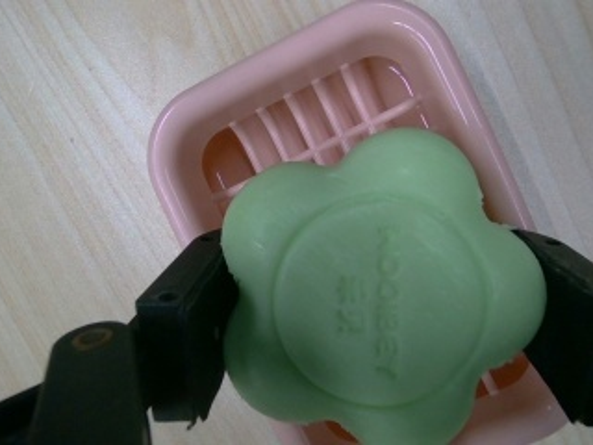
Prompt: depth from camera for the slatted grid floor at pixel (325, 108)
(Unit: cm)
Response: Approximately 11.4 centimetres.

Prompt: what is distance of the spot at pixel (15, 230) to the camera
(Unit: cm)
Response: Approximately 15.9 centimetres.

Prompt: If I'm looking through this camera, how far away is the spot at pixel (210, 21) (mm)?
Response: Approximately 137 millimetres.

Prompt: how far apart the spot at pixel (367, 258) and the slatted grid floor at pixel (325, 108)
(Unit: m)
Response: Approximately 0.060 metres.

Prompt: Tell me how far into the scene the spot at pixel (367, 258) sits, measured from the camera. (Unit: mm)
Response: Approximately 68 millimetres.

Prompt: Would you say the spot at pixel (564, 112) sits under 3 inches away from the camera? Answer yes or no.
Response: No.

